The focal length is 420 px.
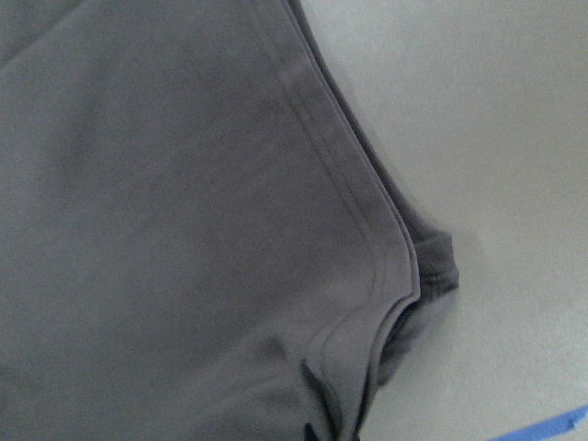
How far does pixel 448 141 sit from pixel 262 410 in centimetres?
17.6

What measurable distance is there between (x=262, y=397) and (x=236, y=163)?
0.433 ft

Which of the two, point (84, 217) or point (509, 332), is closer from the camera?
point (509, 332)

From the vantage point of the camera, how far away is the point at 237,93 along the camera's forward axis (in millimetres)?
239

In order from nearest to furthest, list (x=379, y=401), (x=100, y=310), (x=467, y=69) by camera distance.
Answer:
(x=467, y=69), (x=379, y=401), (x=100, y=310)

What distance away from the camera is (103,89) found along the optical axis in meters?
0.258

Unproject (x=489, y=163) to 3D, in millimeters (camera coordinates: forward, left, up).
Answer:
(220, -100, 29)

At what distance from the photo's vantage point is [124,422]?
0.271 meters

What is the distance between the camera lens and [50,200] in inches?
10.71

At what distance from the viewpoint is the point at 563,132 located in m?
0.212

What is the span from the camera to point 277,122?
0.781ft

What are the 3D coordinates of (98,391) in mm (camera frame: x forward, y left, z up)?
(272, 126, -111)

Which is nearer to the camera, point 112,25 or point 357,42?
point 357,42

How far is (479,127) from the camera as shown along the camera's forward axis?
219 mm

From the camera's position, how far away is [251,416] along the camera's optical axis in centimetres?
23.5

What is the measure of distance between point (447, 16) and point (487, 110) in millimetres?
52

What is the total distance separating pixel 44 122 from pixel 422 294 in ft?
0.827

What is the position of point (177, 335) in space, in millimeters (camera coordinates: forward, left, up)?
(258, 71, -71)

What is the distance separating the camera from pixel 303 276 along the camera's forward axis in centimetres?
23.9

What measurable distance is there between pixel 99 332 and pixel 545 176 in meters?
0.272

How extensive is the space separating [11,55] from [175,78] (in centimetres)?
11.5

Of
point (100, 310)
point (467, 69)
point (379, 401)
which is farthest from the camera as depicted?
point (100, 310)

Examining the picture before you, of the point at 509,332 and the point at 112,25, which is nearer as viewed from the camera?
the point at 509,332
